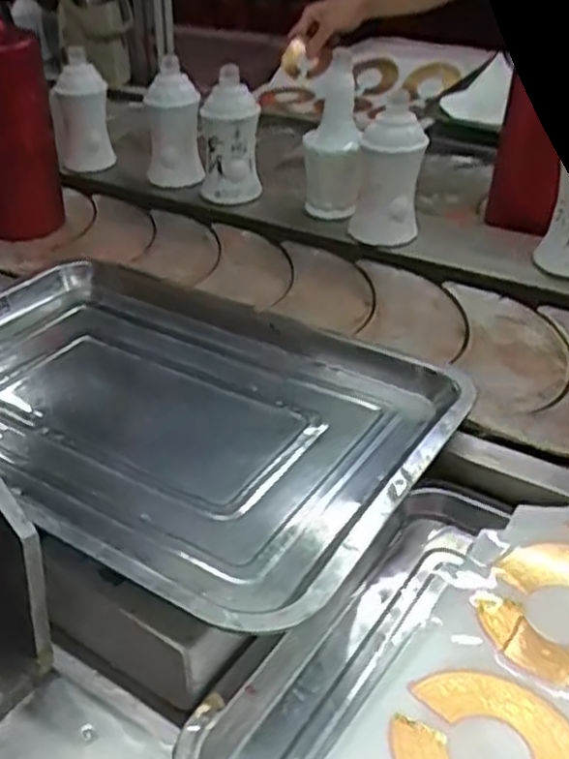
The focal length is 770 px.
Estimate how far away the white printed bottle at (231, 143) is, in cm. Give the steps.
Edges: (228, 63), (231, 206)
True span ≈ 13.8 cm
Span in pixels = √((231 - 228)² + (206 - 63)²) = 143 px
Depth = focal length · true span / span in pixels = 770 · 13.8 / 143 = 74.3 cm
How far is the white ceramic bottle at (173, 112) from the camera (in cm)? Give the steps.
Edges: (169, 53), (176, 188)
True span ≈ 13.8 cm
Span in pixels = √((176 - 169)² + (188 - 53)²) = 135 px
Depth = focal length · true span / span in pixels = 770 · 13.8 / 135 = 78.7 cm
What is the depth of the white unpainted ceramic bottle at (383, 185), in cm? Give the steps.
Edges: (407, 105), (386, 248)
True span ≈ 12.6 cm
Span in pixels = √((407 - 386)² + (248 - 105)²) = 145 px
Depth = focal length · true span / span in pixels = 770 · 12.6 / 145 = 66.9 cm
